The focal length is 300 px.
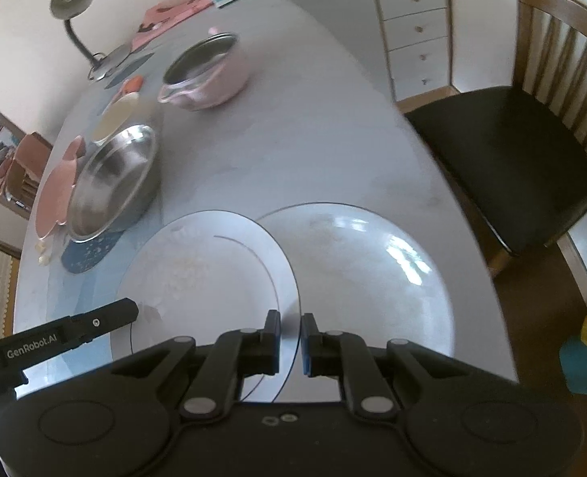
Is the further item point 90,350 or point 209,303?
point 90,350

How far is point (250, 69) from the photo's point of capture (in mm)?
424

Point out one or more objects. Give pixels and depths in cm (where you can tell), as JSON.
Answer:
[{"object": "steel bowl", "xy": [110, 183], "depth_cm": 41.2}, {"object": "pink mouse-shaped plate", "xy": [55, 191], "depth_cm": 49.4}, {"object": "desk lamp", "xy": [74, 2]}, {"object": "pink-sided bowl", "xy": [207, 74], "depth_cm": 33.0}, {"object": "wooden chair", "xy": [518, 143], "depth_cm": 53.9}, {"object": "thin dark ring", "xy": [256, 255]}]

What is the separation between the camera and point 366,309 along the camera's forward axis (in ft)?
0.716

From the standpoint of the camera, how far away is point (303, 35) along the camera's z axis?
42.4 cm

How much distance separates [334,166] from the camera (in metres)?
0.291

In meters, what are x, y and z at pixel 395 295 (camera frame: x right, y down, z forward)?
(0.075, 0.041, 0.210)

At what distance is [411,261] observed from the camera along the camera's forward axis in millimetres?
202

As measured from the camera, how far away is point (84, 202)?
0.381 m

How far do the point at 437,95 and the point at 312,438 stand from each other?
1.461 metres

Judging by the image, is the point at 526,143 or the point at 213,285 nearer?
the point at 213,285

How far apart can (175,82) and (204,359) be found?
1.411 ft

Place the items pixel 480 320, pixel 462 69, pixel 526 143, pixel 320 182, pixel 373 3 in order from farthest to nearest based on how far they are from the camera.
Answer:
pixel 462 69, pixel 373 3, pixel 526 143, pixel 320 182, pixel 480 320

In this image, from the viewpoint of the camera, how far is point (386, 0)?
73.1cm

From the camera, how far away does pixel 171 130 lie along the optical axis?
0.423 m

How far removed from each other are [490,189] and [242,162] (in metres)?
0.503

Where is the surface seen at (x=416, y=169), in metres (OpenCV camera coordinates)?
(0.114, -0.065, 0.260)

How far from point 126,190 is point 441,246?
0.419m
